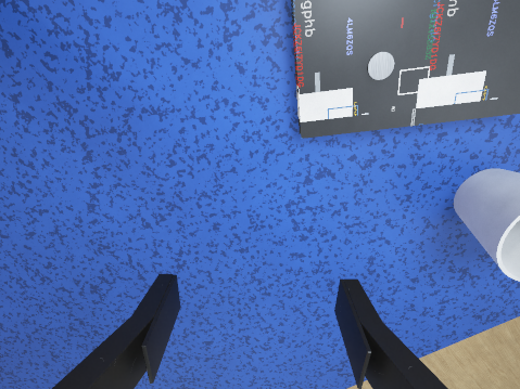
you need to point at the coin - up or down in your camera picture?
up
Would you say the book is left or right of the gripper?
right
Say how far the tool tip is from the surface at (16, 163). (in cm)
28.7cm
